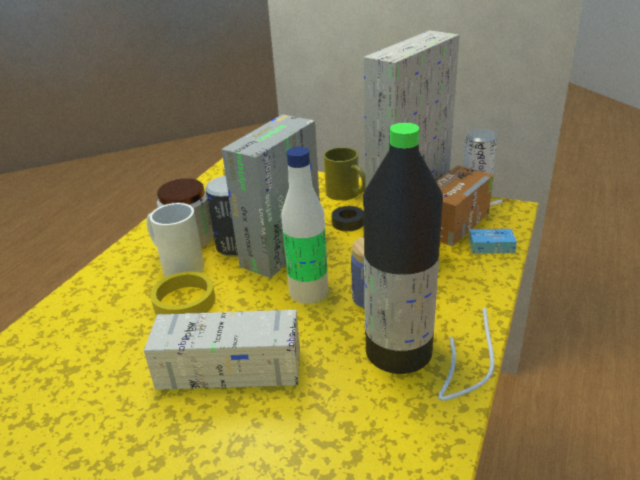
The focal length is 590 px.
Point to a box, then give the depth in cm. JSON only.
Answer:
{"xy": [463, 202], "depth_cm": 95.1}

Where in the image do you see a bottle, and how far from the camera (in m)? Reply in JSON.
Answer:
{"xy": [401, 256], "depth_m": 0.644}

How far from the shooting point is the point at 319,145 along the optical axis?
1562 millimetres

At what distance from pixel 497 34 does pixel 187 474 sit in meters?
1.055

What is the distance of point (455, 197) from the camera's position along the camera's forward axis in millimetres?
954

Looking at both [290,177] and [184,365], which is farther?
[290,177]

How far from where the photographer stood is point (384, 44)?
1.351 meters

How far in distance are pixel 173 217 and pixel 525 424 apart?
1.121 m

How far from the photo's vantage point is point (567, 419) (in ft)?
5.127

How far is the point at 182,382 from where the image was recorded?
733 millimetres

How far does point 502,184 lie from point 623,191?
1.458m

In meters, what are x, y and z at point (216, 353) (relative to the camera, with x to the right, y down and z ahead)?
(-0.124, 0.136, 0.706)

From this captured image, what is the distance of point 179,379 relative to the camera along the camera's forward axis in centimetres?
73.0

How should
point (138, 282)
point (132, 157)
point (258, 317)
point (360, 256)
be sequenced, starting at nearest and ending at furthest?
1. point (258, 317)
2. point (360, 256)
3. point (138, 282)
4. point (132, 157)

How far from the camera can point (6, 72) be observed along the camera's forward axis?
2849 millimetres

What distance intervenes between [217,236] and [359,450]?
17.79 inches

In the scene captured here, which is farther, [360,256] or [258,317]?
[360,256]

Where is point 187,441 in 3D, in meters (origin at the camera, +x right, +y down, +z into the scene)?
(-0.151, 0.230, 0.671)

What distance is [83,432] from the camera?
69.0cm
